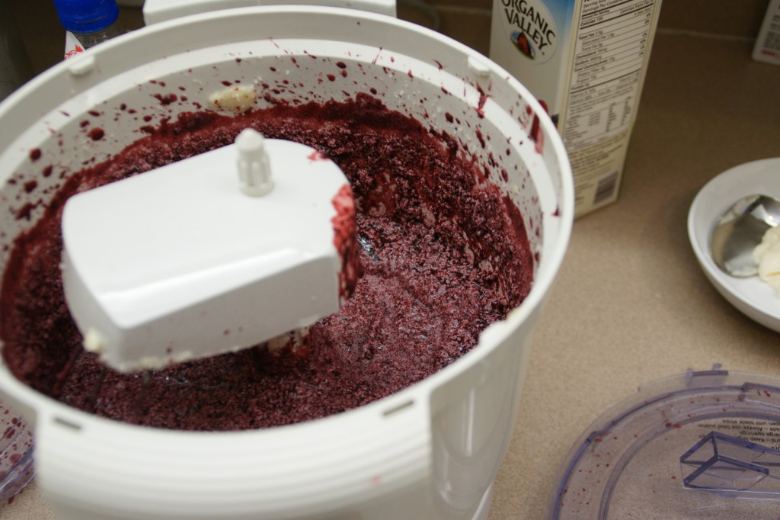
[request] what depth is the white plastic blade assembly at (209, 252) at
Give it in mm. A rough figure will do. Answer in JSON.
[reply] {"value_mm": 480}
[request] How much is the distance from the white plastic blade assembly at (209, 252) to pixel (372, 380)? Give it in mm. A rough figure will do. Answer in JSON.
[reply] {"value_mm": 144}
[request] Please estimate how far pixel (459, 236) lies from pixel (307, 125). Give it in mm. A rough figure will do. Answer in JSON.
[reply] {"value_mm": 110}
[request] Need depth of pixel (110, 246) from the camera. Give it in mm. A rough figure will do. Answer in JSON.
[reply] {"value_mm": 481}
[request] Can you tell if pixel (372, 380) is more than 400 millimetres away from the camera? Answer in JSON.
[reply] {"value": true}
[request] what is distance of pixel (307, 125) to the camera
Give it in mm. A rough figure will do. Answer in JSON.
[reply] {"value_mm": 630}
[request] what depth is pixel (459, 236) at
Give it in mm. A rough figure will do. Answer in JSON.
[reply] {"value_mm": 627}
